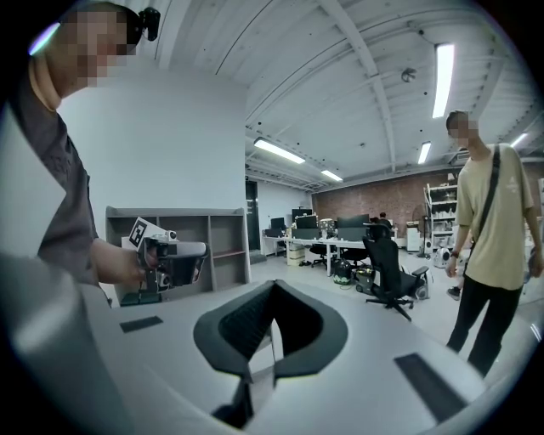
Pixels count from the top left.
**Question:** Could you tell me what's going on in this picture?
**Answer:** A fisheye view of an office-like workspace shows a dark gripper in front of a pale surface, a person on the left holding a handheld device, another person in a light T-shirt standing on the right, and desks and chairs behind them.

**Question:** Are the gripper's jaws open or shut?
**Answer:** Open

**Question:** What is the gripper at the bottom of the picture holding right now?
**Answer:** Nothing

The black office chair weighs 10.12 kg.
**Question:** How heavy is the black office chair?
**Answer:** 10.12 kg

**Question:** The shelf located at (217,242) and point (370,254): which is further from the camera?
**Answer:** Point (370,254).

